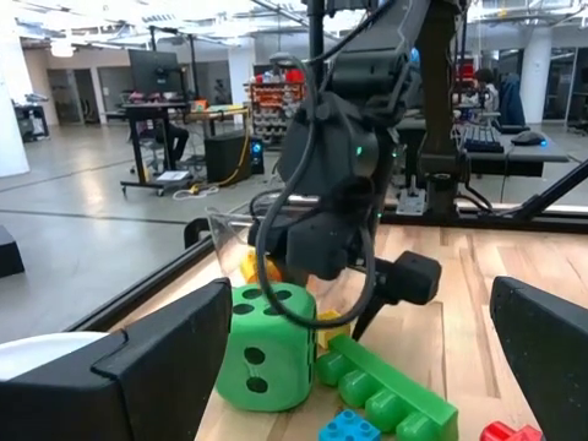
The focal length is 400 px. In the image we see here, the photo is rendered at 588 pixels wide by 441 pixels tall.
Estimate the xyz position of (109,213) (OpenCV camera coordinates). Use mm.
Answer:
(-1673, -60, 3773)

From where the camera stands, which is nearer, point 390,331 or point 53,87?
point 390,331

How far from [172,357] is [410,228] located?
0.685 m

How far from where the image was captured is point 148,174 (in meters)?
4.466

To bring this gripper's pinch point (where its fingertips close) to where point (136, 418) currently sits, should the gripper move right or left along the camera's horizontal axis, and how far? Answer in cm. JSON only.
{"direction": "left", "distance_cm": 4.5}

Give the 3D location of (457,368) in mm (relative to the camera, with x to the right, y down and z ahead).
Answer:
(151, 137, 353)

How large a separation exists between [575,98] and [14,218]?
5.896 meters

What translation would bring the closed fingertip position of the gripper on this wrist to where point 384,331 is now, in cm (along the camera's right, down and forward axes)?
(7.7, 9.9, 30.9)

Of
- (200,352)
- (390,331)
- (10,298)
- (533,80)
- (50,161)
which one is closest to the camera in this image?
(200,352)

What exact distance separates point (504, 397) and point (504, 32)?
5.052 m

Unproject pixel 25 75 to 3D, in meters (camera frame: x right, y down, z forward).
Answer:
(-3.536, -1.918, 5.552)

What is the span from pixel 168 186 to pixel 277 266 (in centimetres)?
412.7

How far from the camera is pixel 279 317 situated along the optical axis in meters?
0.310

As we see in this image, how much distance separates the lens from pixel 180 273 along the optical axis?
1.914ft

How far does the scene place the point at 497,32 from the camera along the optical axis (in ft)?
14.025

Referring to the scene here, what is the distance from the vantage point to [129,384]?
0.206 feet

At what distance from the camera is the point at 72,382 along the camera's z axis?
0.058 meters

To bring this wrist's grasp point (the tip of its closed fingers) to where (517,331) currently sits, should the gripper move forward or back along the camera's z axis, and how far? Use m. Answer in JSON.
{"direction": "back", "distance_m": 0.019}

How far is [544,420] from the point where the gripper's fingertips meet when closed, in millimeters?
50

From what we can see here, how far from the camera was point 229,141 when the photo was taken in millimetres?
4401

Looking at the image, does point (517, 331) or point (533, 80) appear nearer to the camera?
point (517, 331)

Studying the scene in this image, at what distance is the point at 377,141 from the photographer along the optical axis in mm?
321

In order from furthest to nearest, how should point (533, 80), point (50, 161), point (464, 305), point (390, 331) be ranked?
point (50, 161), point (533, 80), point (464, 305), point (390, 331)

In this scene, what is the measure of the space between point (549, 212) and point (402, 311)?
1.423ft

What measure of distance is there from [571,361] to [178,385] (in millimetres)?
76

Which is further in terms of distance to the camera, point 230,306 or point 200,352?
point 230,306

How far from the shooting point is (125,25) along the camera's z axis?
5205 millimetres
